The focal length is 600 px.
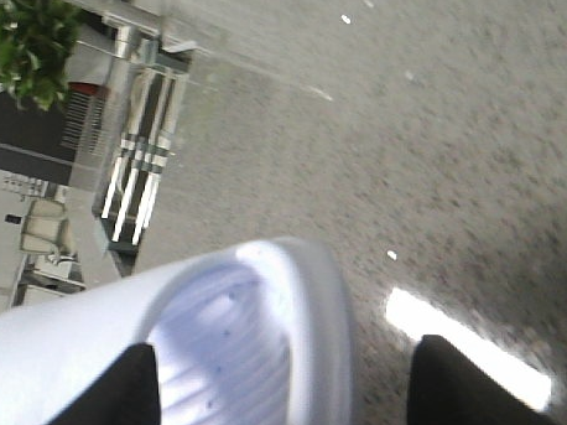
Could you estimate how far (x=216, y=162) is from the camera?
590 millimetres

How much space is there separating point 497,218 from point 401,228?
61 millimetres

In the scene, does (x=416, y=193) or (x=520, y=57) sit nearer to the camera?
(x=520, y=57)

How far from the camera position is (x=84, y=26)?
4.801 feet

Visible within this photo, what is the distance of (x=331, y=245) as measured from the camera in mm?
348

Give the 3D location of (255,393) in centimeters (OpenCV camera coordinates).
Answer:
(-0.7, 4.7, 15.7)

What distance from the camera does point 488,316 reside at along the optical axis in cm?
22.9

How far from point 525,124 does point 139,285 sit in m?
0.16

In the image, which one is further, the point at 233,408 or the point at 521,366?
the point at 521,366

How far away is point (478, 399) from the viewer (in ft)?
0.29

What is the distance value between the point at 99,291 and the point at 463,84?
0.19 metres

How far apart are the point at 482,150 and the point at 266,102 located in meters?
0.28

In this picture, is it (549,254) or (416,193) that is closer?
(549,254)

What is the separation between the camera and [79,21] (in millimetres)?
1439

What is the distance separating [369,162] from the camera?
0.33m

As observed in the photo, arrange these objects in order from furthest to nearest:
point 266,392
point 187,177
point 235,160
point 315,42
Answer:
point 187,177 → point 235,160 → point 315,42 → point 266,392

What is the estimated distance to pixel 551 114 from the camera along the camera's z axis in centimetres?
22.7

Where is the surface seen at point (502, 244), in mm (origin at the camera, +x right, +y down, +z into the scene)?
(83, 12, 232)

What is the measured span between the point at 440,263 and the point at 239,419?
0.13 metres

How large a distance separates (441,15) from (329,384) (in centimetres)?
23.5

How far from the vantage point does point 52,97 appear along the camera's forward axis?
1.51m

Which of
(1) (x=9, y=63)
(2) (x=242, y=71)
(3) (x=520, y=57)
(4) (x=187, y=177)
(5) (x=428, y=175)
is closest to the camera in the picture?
(3) (x=520, y=57)

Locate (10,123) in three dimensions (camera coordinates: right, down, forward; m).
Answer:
(-0.791, -0.258, 1.773)
